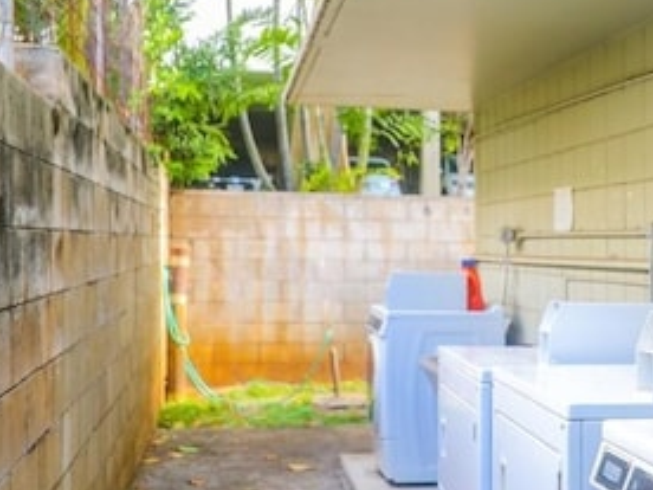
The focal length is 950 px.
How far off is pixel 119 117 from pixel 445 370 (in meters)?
2.17

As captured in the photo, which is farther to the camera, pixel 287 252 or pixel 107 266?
pixel 287 252

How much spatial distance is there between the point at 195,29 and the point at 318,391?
14.3 ft

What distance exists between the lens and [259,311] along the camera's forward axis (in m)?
7.89

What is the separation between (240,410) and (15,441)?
4667mm

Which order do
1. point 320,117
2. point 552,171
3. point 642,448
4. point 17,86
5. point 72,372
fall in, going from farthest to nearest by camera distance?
point 320,117
point 552,171
point 72,372
point 17,86
point 642,448

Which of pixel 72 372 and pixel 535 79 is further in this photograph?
pixel 535 79

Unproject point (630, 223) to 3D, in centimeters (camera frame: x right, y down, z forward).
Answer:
(129, -9, 391)

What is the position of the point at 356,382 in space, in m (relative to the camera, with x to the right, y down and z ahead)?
(0.26, 1.12, 7.91)

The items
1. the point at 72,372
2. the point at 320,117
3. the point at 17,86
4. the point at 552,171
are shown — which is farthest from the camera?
the point at 320,117

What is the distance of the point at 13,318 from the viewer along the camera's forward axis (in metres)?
2.36

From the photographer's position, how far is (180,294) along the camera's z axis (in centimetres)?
765

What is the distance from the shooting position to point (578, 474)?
81.7 inches

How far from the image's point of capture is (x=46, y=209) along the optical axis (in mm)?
2733

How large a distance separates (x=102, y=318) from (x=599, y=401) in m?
2.36

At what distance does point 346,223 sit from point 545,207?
3.07m

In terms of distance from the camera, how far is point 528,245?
5.34m

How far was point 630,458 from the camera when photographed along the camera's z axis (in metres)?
1.73

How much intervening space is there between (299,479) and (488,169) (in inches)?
90.0

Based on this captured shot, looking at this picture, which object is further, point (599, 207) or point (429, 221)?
point (429, 221)

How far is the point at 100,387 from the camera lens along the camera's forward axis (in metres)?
3.92

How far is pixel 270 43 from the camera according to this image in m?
8.72

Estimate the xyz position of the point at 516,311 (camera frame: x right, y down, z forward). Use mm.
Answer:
(1130, 394, 5566)
